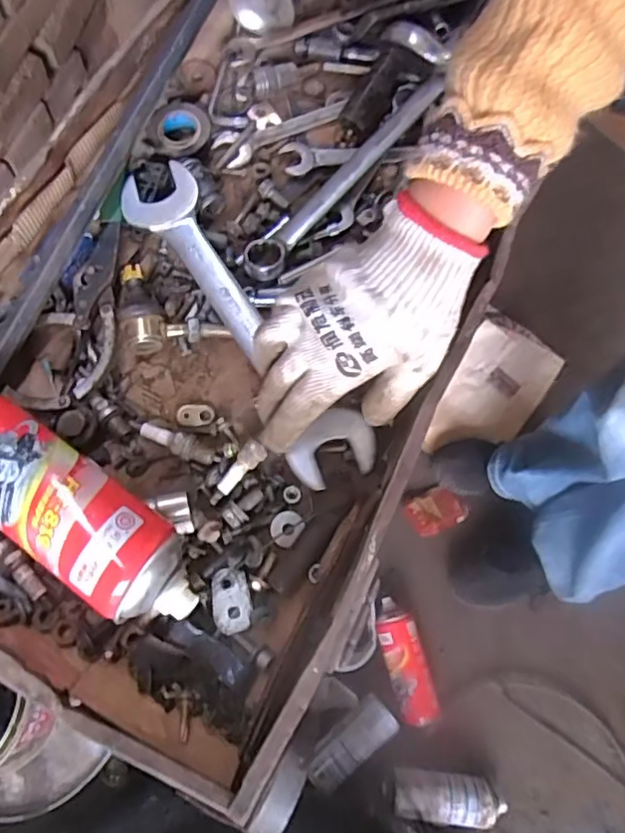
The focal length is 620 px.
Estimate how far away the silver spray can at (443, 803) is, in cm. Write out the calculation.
Edges: (393, 793), (507, 807)
Physical size ≈ 17.6 cm
Apparent size = sqrt((507 - 393)^2 + (807 - 793)^2) = 115 px
Distance = focal length * physical size / apparent size = 620 * 17.6 / 115 = 94.9 cm
